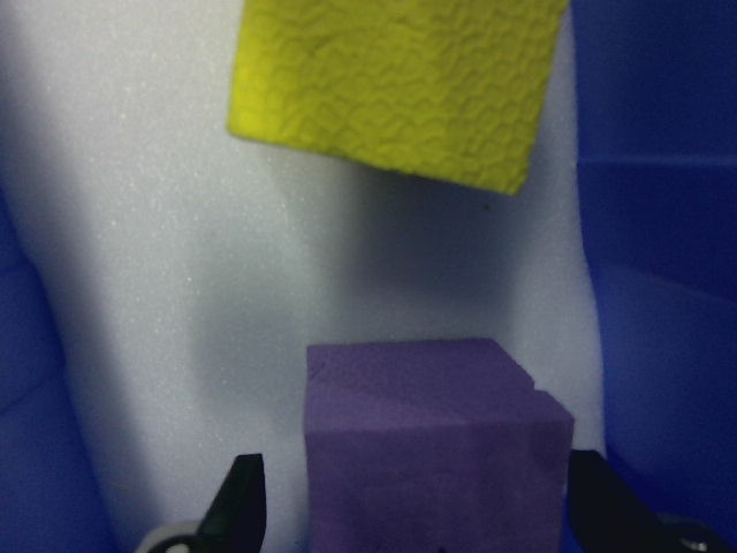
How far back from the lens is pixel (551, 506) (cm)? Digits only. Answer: 12.6
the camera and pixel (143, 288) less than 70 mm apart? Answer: no
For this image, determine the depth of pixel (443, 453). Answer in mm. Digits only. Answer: 122
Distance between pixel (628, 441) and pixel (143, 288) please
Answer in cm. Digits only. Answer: 15.8
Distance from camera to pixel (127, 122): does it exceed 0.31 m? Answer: no
